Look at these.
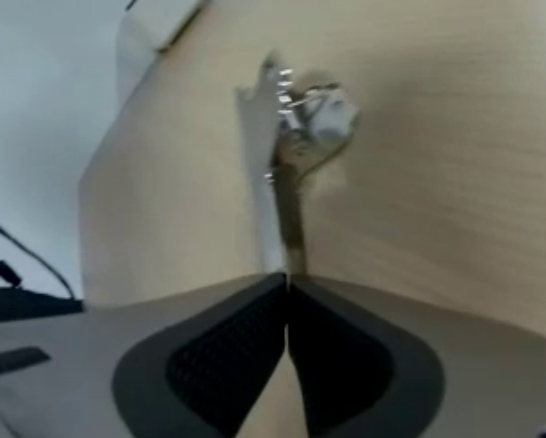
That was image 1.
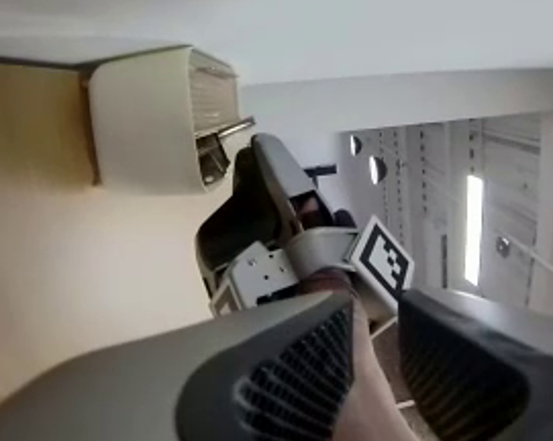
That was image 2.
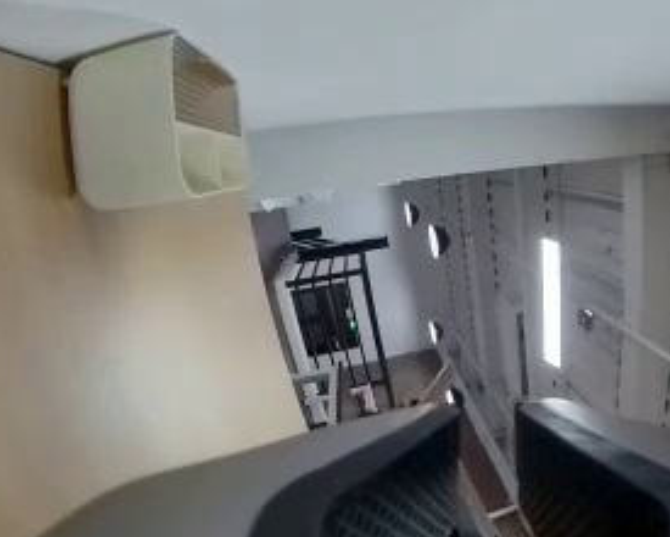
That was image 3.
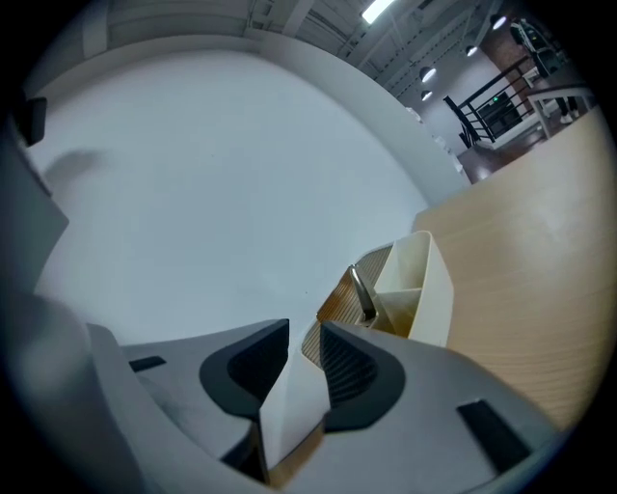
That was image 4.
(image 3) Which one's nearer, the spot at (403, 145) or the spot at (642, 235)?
Out of the spot at (403, 145) and the spot at (642, 235), closest to the camera is the spot at (403, 145).
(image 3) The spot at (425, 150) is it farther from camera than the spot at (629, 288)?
no
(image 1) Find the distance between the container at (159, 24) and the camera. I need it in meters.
Relative to the camera, the container at (159, 24) sits at a depth of 0.49 metres.
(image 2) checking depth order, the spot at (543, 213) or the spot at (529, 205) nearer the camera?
In the depth comparison of the spot at (543, 213) and the spot at (529, 205), the closer one is the spot at (543, 213).
